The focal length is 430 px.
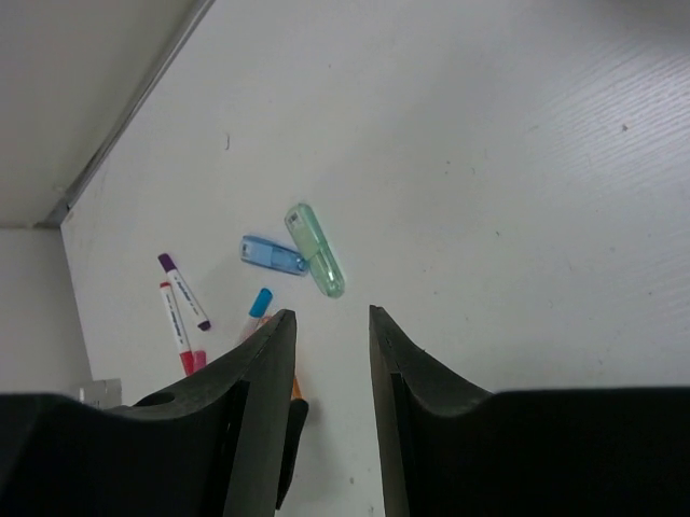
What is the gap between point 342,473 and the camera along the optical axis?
366 mm

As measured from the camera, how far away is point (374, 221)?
329 millimetres

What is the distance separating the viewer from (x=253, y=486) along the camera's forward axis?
8.2 cm

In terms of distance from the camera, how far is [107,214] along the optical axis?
63.7 cm

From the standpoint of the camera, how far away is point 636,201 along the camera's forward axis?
222 mm

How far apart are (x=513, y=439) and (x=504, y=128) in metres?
0.265

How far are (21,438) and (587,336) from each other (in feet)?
0.870

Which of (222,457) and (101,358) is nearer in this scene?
(222,457)

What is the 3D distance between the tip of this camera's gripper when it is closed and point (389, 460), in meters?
0.073

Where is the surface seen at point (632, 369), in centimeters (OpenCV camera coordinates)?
(15.4, 5.9, 22.7)

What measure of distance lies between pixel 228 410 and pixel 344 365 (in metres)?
0.296

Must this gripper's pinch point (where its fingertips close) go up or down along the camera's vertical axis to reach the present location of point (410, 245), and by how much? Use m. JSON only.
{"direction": "up", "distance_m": 0.031}

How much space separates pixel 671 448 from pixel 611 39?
0.861ft

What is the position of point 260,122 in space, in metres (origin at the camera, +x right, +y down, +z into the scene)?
(-0.083, -0.133, 0.406)

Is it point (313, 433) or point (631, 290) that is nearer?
point (631, 290)

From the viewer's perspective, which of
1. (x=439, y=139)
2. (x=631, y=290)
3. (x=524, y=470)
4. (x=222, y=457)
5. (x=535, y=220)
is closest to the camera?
(x=524, y=470)

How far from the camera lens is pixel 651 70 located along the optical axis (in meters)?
0.214

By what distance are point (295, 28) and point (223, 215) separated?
7.67 inches

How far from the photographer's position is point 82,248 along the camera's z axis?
27.87 inches

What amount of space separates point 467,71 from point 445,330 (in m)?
0.173

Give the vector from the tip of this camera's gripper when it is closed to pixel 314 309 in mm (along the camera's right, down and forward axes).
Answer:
(-24, 23, 226)

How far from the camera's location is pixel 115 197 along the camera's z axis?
0.615 meters

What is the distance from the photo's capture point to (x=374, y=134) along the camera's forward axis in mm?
324

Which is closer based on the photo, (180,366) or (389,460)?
(389,460)

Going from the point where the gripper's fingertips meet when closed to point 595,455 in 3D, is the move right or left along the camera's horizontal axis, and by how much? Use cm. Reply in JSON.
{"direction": "right", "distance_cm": 2.3}

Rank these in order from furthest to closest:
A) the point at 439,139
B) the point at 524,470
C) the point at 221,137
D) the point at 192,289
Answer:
the point at 192,289, the point at 221,137, the point at 439,139, the point at 524,470

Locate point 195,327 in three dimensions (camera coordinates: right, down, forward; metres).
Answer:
(-0.177, 0.078, 0.498)
